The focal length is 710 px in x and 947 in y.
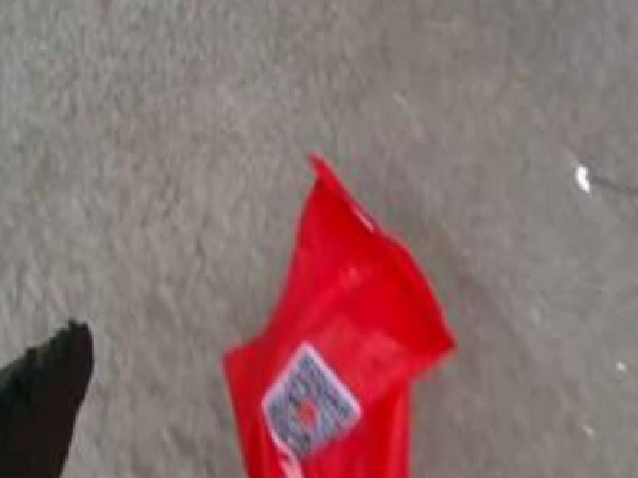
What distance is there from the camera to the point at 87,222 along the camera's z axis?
0.696 ft

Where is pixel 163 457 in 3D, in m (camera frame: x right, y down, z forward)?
(-0.046, 0.049, 0.207)

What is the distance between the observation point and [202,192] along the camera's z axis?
21.4 centimetres

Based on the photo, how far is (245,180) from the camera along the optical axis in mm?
214

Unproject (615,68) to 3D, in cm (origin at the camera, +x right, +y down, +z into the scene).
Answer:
(8.8, -3.7, 21.3)

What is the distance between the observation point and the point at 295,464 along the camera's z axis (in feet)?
0.565

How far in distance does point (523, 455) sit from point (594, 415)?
2.3cm

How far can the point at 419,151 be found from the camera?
21.1 cm

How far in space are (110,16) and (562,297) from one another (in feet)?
0.485

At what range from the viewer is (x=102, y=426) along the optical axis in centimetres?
20.7

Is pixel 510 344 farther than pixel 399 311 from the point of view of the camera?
Yes

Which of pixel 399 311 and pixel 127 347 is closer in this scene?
pixel 399 311

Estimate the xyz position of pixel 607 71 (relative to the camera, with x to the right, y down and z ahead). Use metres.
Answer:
(0.086, -0.037, 0.213)

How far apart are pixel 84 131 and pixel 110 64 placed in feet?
0.056

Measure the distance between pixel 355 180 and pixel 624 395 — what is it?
93mm

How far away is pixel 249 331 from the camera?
0.211 metres

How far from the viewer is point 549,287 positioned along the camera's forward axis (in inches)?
8.17

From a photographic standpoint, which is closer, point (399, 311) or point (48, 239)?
point (399, 311)

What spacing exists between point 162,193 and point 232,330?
0.122ft

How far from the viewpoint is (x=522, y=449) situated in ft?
0.674

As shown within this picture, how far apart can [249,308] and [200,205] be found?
0.027 m
